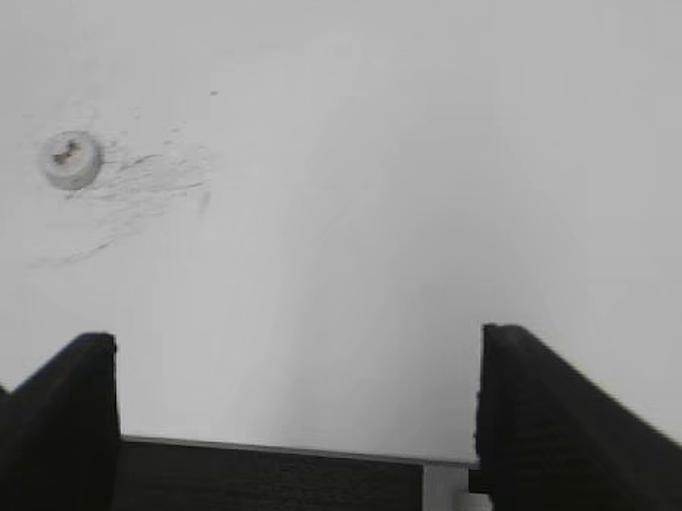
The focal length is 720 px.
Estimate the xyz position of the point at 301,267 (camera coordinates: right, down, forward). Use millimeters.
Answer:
(-19, 6, 350)

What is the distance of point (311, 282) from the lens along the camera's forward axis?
348mm

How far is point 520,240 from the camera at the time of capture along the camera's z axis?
35.7 centimetres

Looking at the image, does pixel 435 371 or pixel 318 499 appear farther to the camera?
pixel 318 499

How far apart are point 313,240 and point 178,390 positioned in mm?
96

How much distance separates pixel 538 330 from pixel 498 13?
188 mm

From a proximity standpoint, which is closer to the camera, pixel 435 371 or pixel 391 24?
pixel 435 371

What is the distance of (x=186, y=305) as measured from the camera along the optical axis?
342 millimetres

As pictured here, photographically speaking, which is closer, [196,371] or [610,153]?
[196,371]

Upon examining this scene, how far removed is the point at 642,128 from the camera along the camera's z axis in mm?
384

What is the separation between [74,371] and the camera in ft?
0.33

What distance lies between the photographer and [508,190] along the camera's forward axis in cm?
36.8

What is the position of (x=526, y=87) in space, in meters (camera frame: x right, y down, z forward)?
(0.100, -0.091, 0.394)

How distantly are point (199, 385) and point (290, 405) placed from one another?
0.140ft

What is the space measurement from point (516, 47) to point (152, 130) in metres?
0.20

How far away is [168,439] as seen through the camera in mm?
321

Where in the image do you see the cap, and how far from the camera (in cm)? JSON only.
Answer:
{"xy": [69, 159], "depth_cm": 36.0}

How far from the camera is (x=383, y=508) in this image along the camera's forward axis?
1037 millimetres
